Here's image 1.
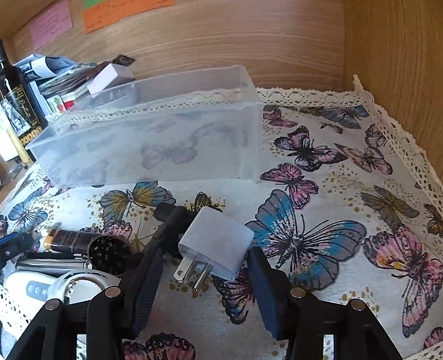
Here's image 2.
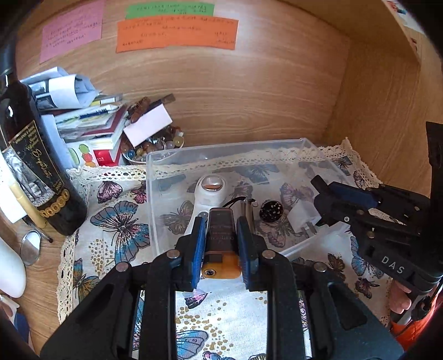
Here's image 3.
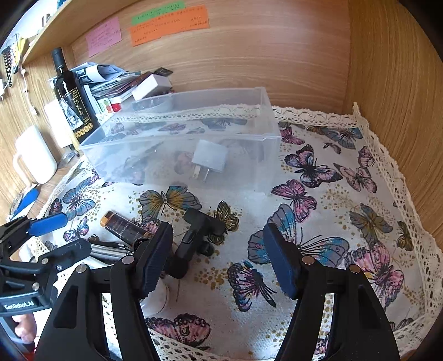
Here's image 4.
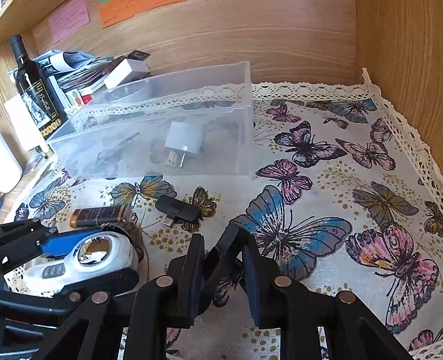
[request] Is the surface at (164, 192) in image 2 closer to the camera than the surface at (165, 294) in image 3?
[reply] nope
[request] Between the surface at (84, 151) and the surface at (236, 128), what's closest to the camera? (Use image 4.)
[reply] the surface at (236, 128)
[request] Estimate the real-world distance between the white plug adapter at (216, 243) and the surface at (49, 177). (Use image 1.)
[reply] approx. 0.231m
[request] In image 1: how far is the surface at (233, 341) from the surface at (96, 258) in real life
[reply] approx. 0.102m
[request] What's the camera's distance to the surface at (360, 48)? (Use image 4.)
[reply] approx. 0.267m
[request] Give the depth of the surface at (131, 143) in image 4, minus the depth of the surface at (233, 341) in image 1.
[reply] 0.105m
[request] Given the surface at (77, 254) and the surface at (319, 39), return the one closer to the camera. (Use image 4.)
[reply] the surface at (77, 254)
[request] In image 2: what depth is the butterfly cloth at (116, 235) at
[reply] approx. 0.173m
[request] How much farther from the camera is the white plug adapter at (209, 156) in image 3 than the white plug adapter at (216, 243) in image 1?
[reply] 0.051m
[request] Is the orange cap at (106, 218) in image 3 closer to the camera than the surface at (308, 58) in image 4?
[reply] yep
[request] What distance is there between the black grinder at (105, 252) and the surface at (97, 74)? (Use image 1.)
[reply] approx. 0.356m
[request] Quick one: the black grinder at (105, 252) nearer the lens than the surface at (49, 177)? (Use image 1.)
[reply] yep
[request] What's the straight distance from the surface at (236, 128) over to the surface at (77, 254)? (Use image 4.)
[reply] approx. 0.160m
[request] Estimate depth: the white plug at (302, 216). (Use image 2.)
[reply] approx. 0.198m
